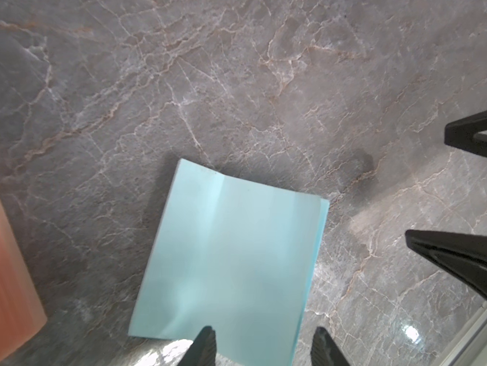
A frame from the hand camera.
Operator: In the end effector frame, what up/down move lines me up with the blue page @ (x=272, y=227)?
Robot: 26 millimeters up.
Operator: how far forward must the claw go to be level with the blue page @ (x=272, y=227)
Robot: 35 millimeters.
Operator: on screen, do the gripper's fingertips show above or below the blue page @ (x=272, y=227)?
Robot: Below.
